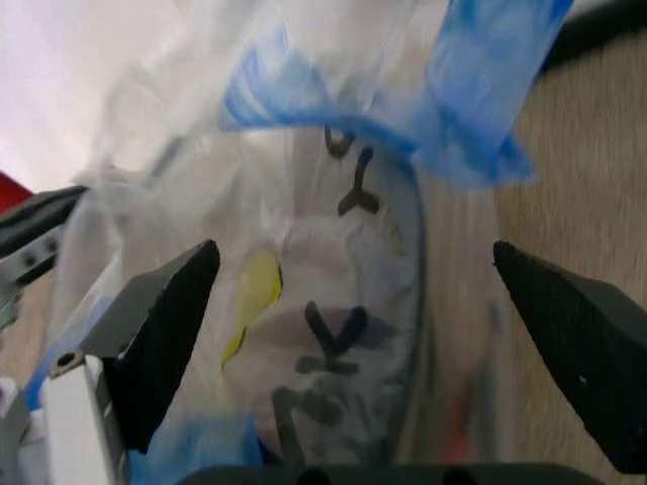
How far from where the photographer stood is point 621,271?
0.278 metres

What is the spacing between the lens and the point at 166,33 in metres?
0.423

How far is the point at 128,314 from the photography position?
77 mm

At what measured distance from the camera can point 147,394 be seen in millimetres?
76

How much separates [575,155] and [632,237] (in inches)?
3.31

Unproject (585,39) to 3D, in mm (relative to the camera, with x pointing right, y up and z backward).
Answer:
(293, 169, -355)

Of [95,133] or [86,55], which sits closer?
[86,55]

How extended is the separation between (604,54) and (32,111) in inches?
32.33

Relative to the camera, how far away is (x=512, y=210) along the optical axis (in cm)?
34.9

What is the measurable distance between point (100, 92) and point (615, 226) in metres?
0.661

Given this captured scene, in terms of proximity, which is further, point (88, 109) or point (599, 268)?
point (88, 109)

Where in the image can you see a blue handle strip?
[474, 91]

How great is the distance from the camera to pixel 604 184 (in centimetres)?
31.1

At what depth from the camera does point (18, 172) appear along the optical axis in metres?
0.669

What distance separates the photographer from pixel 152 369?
0.078 metres

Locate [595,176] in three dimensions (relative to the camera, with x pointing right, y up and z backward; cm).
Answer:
(27.2, 5.0, -31.7)

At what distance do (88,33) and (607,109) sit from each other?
0.628m
